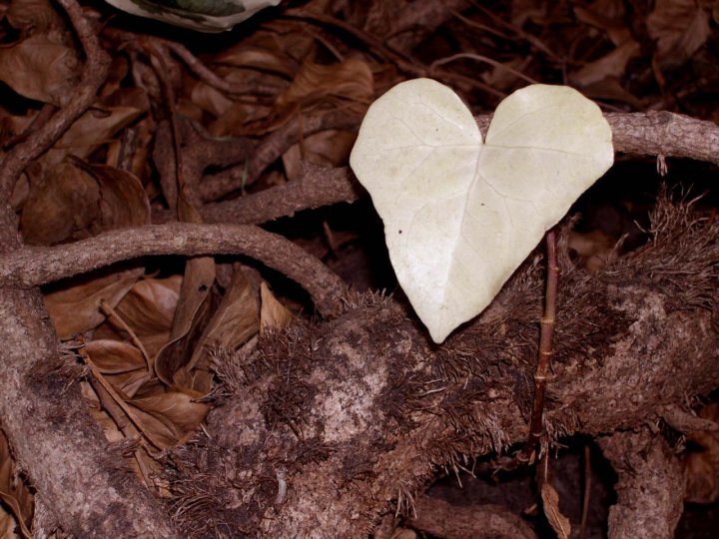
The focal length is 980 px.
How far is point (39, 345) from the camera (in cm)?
24.3
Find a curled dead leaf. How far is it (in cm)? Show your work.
Pixel: (273, 311)
Opposite edges: (262, 282), (280, 328)
Apparent span = √((280 − 262)² + (328 − 282)²) = 49 px
Real span ≈ 1.3 cm
Distance from the camera = focal length × real span ÷ apparent span = 980 × 1.3 ÷ 49 = 26.0 cm
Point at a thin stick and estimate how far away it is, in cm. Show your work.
Pixel: (543, 350)
Opposite edges: (531, 460), (553, 231)
Apparent span = √((553 − 531)² + (460 − 231)²) = 230 px
Real span ≈ 5.6 cm
Distance from the camera = focal length × real span ÷ apparent span = 980 × 5.6 ÷ 230 = 23.9 cm
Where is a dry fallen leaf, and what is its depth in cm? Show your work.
Pixel: (223, 330)
Opposite edges: (189, 386), (252, 285)
Apparent span = √((252 − 189)² + (386 − 285)²) = 119 px
Real span ≈ 3.3 cm
Distance from the camera = focal length × real span ÷ apparent span = 980 × 3.3 ÷ 119 = 27.2 cm
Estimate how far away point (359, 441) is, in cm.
23.7
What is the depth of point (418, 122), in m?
0.221
